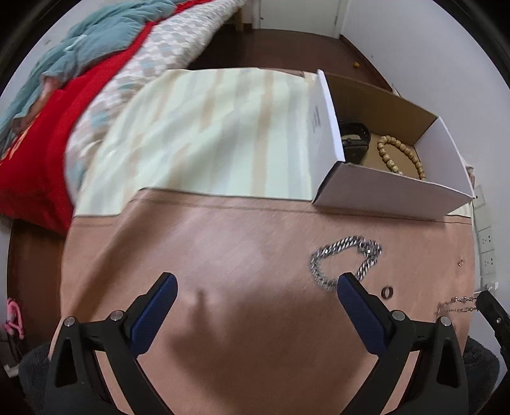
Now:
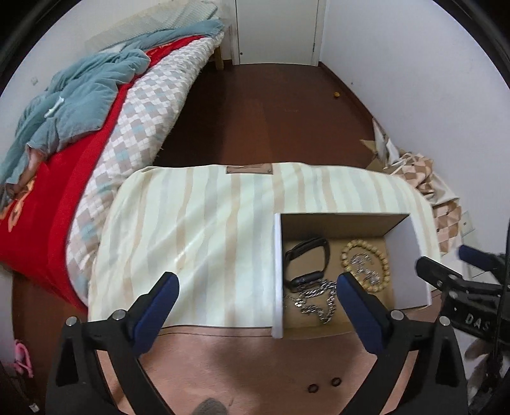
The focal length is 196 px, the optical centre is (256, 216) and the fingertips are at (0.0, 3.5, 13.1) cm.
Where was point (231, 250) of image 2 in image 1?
[265, 117]
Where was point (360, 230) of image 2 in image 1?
[393, 129]
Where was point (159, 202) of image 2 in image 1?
[185, 89]
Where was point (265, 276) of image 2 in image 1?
[302, 146]
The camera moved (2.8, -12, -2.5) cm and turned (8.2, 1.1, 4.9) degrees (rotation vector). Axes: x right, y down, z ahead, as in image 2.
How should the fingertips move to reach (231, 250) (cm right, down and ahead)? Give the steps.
Match in image 1: (265, 117)
Lens distortion: too large to triangulate
Depth: about 23.3 cm
Right of the camera = (x - centre x) * depth / focal length = (231 - 256) * 23.3 / 196 = -3.0 cm
Down from the camera = (y - centre y) * depth / focal length = (250 - 216) * 23.3 / 196 = 4.0 cm
From the fingertips = (right, down, depth) - fingertips = (-3.0, 4.0, 23.3) - (0.0, 3.5, 13.1) = (-3.0, 0.5, 10.2) cm
Is that point where the fingertips would close? no
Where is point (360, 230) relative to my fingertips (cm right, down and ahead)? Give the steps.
Match in image 1: (393, 129)
Lens distortion: too large to triangulate
Depth: about 22.2 cm
Right of the camera: about 13.1 cm
Down from the camera: about 1.7 cm
From the fingertips = (right, down, depth) - fingertips = (13.1, 1.7, 22.2) - (0.0, 3.5, 13.1) = (13.1, -1.8, 9.1) cm
Is that point where the fingertips would close? no
